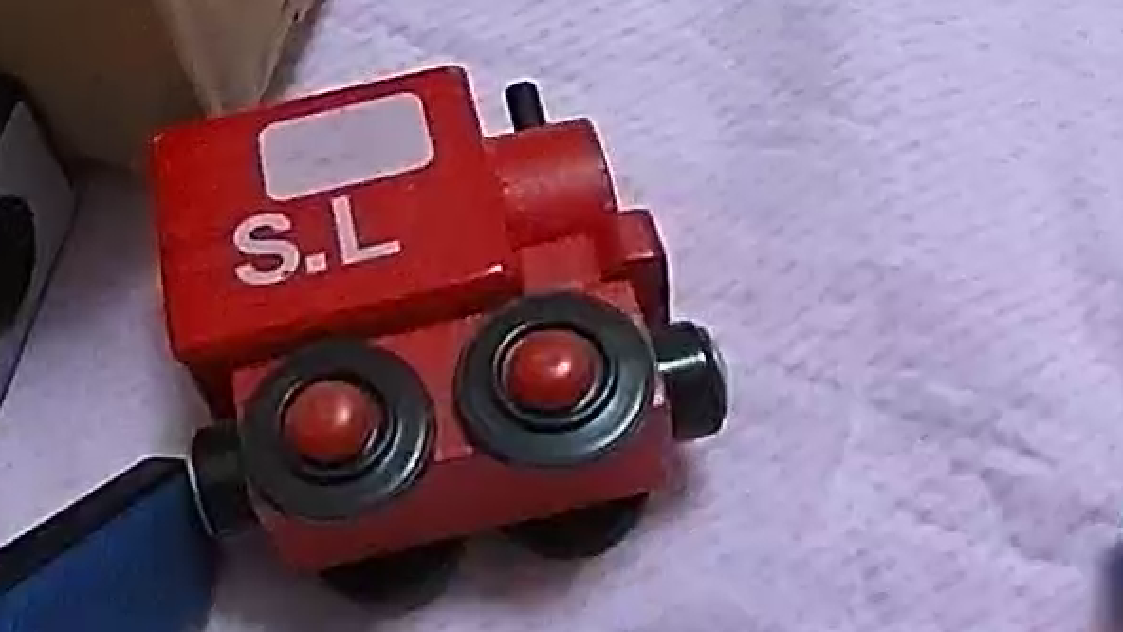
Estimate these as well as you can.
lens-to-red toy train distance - 132 mm.
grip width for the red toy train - 49 mm.
